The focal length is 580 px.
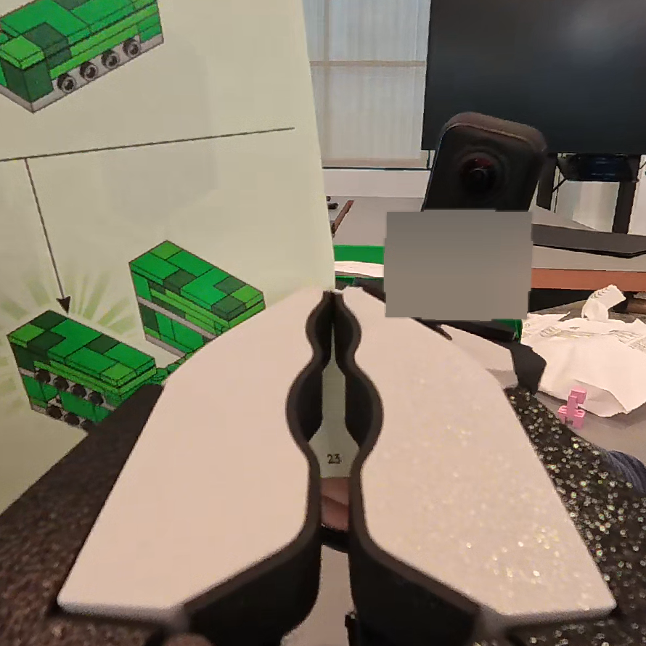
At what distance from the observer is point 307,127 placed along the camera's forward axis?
0.127 meters

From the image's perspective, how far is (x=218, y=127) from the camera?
12.1cm

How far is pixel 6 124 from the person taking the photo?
10.9 centimetres

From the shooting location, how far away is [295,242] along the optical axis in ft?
0.434

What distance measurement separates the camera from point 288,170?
0.128 meters

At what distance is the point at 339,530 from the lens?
228 millimetres

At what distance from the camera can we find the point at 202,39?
115mm
